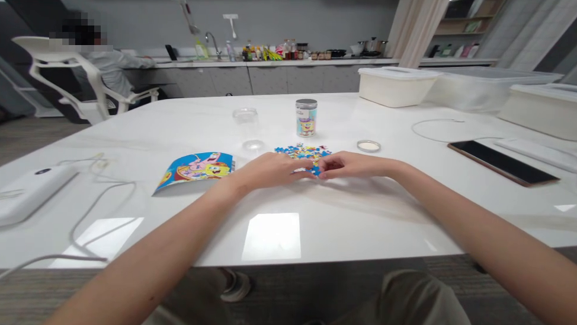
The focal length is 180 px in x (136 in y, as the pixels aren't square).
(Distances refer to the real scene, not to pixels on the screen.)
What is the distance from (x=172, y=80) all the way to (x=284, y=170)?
235.7 centimetres

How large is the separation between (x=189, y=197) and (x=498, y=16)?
11.326 feet

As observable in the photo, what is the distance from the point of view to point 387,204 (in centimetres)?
29.9

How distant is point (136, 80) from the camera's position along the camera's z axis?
1.785 meters

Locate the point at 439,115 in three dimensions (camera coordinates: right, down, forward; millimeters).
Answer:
(512, -210, 581)

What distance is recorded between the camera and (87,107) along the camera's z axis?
5.165ft

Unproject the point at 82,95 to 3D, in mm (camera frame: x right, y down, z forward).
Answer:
(-1773, -777, 1577)

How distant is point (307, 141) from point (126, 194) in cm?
38.4

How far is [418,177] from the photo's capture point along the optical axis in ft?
0.862

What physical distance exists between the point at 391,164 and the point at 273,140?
304mm

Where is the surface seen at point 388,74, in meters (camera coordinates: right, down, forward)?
(0.380, -0.442, 0.627)

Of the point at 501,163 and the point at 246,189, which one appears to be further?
the point at 501,163

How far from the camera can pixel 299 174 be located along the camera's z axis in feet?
1.068

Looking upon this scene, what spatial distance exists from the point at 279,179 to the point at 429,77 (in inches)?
27.80

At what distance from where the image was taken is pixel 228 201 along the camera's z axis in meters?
0.269

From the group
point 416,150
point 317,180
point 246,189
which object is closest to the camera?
point 246,189

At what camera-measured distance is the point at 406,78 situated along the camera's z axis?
0.567 meters

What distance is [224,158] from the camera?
1.304 ft

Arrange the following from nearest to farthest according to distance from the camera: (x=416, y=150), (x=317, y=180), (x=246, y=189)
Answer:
(x=246, y=189)
(x=317, y=180)
(x=416, y=150)

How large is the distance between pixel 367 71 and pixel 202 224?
87.6cm

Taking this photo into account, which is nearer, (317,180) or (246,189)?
(246,189)

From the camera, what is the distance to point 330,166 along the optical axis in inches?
14.52
